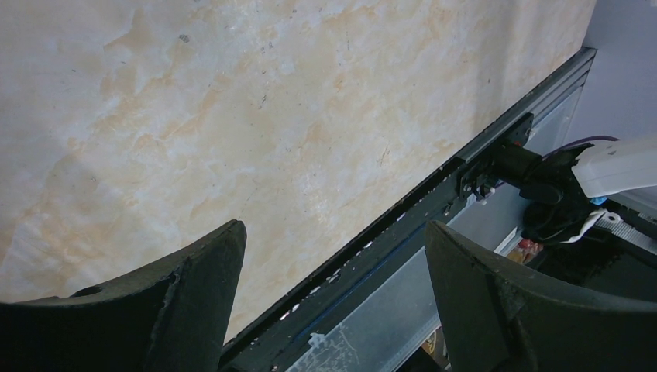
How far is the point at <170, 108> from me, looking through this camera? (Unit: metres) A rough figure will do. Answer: That's 0.21 m.
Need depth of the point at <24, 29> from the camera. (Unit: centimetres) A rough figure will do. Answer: 15 cm from the camera.
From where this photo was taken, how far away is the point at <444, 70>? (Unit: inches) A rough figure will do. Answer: 15 in or so.
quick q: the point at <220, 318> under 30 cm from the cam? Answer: Yes.
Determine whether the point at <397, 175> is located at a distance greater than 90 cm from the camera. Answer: No.
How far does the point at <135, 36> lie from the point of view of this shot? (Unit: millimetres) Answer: Its depth is about 182 mm.
